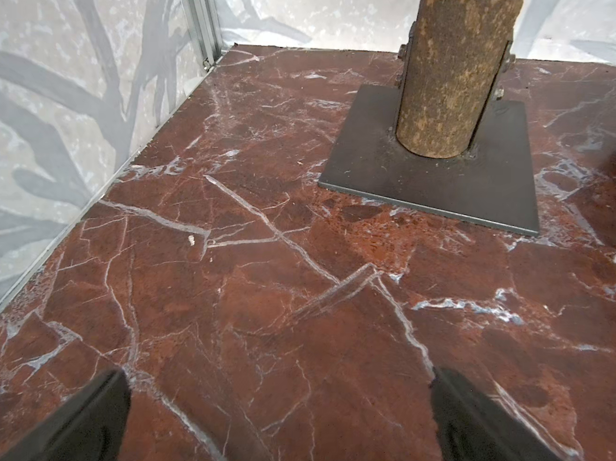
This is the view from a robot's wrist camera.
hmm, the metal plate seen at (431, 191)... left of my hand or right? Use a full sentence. The side of the gripper that the metal plate seen at (431, 191) is on is the right.
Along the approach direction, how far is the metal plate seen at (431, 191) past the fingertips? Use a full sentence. In the pointing direction, the distance still to close between the jaws and the metal plate seen at (431, 191) is 144 millimetres.
